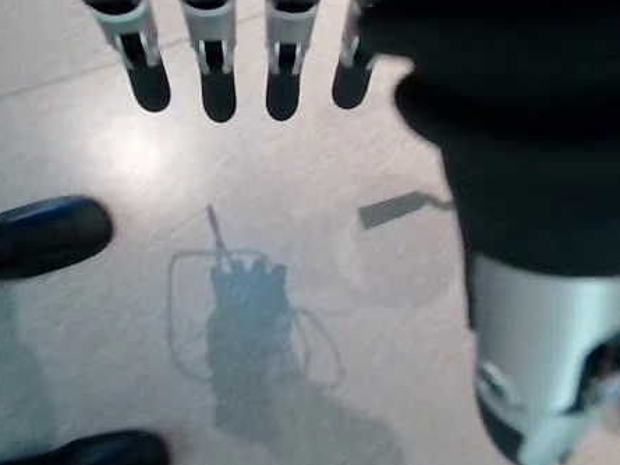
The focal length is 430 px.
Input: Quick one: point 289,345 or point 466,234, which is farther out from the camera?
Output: point 289,345
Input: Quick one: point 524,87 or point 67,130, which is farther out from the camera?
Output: point 67,130
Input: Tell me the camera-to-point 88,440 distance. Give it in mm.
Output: 404
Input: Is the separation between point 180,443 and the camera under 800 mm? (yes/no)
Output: Yes
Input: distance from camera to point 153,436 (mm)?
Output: 421
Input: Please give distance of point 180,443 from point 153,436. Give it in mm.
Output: 28
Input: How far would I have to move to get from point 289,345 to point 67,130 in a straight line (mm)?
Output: 328
